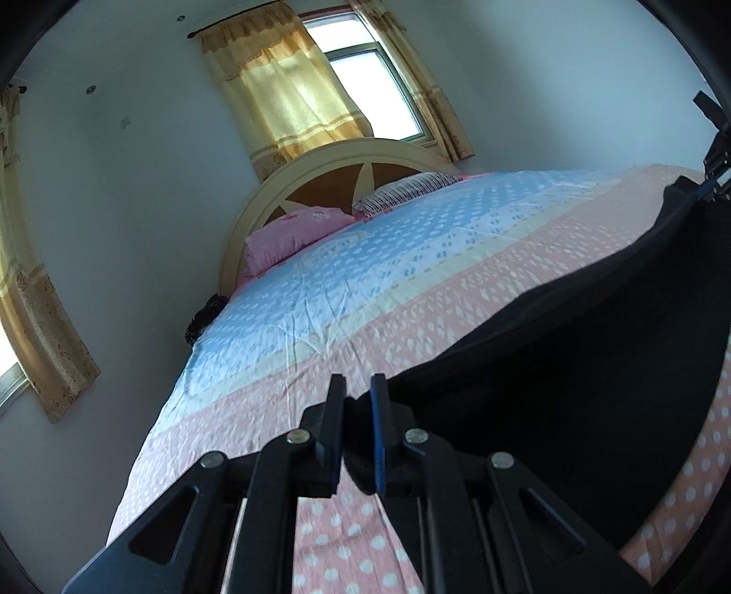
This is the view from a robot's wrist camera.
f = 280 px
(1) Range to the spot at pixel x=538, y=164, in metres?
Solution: 1.640 metres
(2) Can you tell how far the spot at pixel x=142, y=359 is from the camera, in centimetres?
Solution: 126.2 centimetres
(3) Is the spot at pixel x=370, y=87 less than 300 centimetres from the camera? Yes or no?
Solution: yes
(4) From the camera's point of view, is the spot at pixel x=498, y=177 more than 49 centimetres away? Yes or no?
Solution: yes
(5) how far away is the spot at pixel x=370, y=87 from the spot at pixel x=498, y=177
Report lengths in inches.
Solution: 53.2 inches
